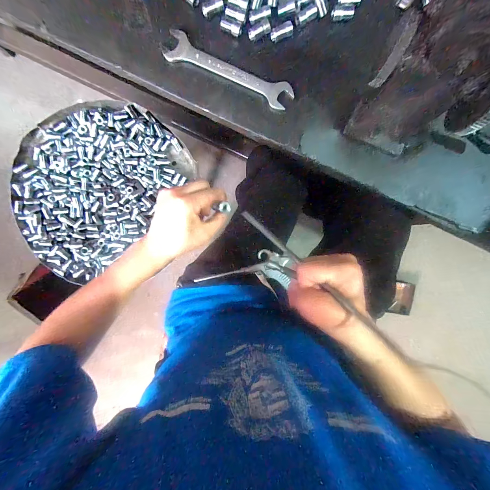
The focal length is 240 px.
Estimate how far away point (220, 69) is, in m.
0.304
